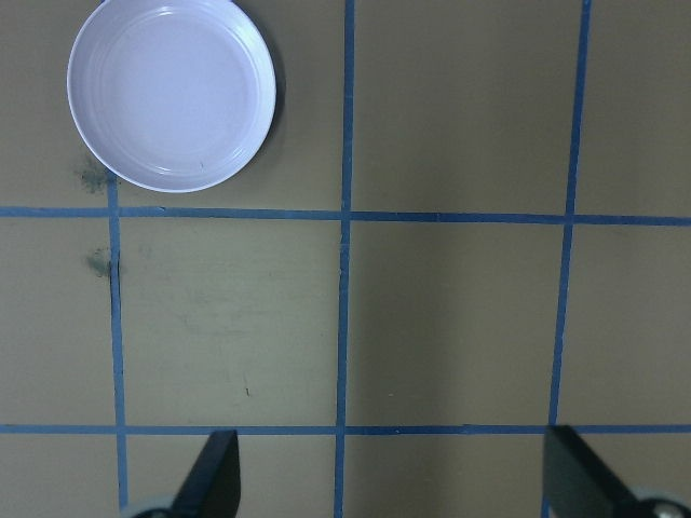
1. Estimate the camera's range to the lavender plate @ (171,93).
About 19.7 inches
2. What's the camera depth reading for the spot at (416,121)?
About 20.3 inches
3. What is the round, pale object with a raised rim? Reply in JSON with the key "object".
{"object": "plate"}
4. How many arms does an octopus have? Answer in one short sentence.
An octopus has eight arms.
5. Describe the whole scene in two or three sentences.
A tan surface is marked into a grid with blue lines, and an empty, pale plate sits near the top left. Two dark gripper fingers show at the bottom of the view. There are a few dark smudges on the surface at the left.
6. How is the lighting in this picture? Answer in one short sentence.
The lighting is fairly dim, with soft shadows and a darker right side.
